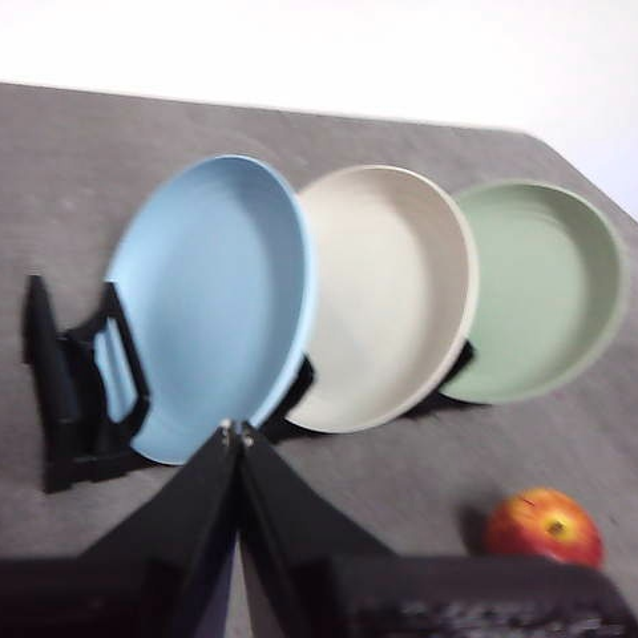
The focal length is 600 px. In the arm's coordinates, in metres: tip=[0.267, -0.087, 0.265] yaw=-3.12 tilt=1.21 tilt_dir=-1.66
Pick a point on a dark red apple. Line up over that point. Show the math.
Dark red apple: pixel (545, 528)
Where the gripper would land: below the picture
Offset right in the picture ~ 0.270 m
Offset up in the picture ~ 0.125 m
Picture right, in the arm's axes = (cos(yaw), sin(yaw)) = (cos(-3.12), sin(-3.12)) = (-1.000, -0.022)
Picture up, in the arm's axes = (-sin(yaw), cos(yaw)) = (0.022, -1.000)
Move = offset right * picture right + offset up * picture up = 0.270 * (-1.000, -0.022) + 0.125 * (0.022, -1.000) = (-0.267, -0.131) m
Target = tip + move = (0.267, -0.087) + (-0.267, -0.131) = (0.000, -0.218) m
Length of the move = sqrt((-0.267)**2 + (-0.131)**2) = 0.297 m
Lined up already (within 0.02 m)? 0.297 >= 0.02, so no
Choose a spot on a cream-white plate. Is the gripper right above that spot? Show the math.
Cream-white plate: pixel (386, 294)
Where the gripper would land: below the picture
Offset right in the picture ~ 0.157 m
Offset up in the picture ~ 0.265 m
Picture right, in the arm's axes = (cos(yaw), sin(yaw)) = (cos(-3.12), sin(-3.12)) = (-1.000, -0.022)
Picture up, in the arm's axes = (-sin(yaw), cos(yaw)) = (0.022, -1.000)
Move = offset right * picture right + offset up * picture up = 0.157 * (-1.000, -0.022) + 0.265 * (0.022, -1.000) = (-0.151, -0.268) m
Target = tip + move = (0.267, -0.087) + (-0.151, -0.268) = (0.116, -0.355) m
Length of the move = sqrt((-0.151)**2 + (-0.268)**2) = 0.308 m
Lined up (within 0.02 m)? 0.308 >= 0.02, so no
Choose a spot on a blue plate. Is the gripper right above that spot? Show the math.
Blue plate: pixel (215, 303)
Where the gripper would land: below the picture
Offset right in the picture ~ 0.030 m
Offset up in the picture ~ 0.227 m
Picture right, in the arm's axes = (cos(yaw), sin(yaw)) = (cos(-3.12), sin(-3.12)) = (-1.000, -0.022)
Picture up, in the arm's axes = (-sin(yaw), cos(yaw)) = (0.022, -1.000)
Move = offset right * picture right + offset up * picture up = 0.030 * (-1.000, -0.022) + 0.227 * (0.022, -1.000) = (-0.025, -0.228) m
Target = tip + move = (0.267, -0.087) + (-0.025, -0.228) = (0.242, -0.315) m
Length of the move = sqrt((-0.025)**2 + (-0.228)**2) = 0.229 m
Lined up (within 0.02 m)? 0.229 >= 0.02, so no
